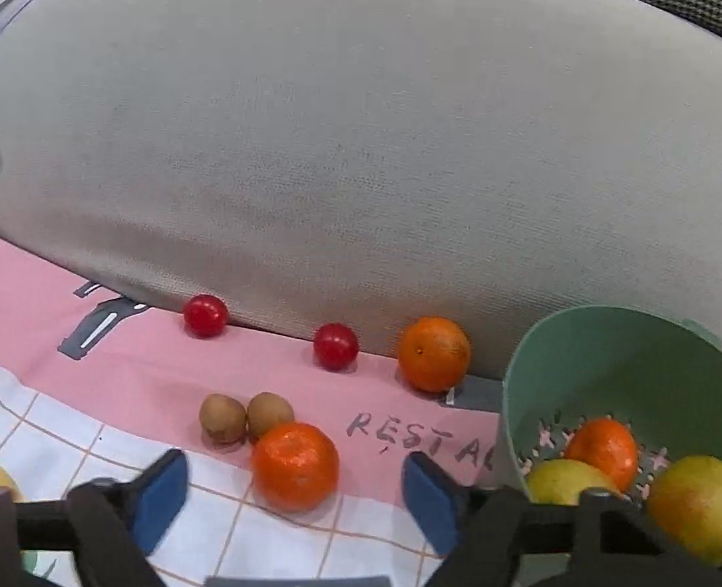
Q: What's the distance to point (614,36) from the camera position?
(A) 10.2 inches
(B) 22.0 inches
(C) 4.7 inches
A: (A) 10.2 inches
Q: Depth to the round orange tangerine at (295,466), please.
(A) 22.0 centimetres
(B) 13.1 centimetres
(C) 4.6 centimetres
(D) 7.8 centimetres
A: (A) 22.0 centimetres
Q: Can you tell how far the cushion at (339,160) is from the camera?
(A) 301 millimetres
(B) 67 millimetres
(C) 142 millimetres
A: (A) 301 millimetres
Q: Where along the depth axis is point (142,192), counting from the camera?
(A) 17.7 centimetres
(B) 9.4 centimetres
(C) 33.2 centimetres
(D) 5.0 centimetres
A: (C) 33.2 centimetres
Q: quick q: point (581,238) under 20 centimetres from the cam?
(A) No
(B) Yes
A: (A) No
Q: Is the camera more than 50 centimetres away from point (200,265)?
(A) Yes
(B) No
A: (B) No
